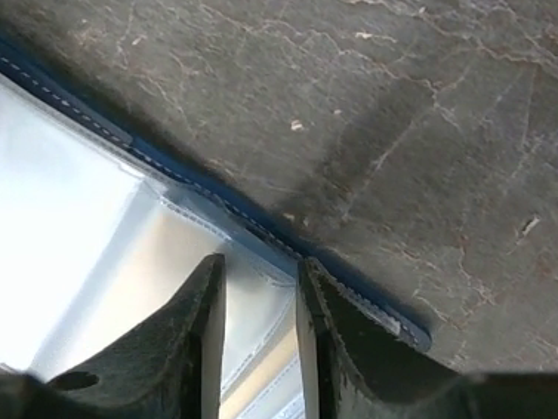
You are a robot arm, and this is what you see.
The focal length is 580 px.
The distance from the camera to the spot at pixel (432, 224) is 15.4 cm.
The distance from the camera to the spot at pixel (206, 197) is 15.6 cm.
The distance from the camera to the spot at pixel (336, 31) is 13.4 cm.
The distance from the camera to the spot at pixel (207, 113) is 14.8 cm.
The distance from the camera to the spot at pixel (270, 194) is 15.6 cm.
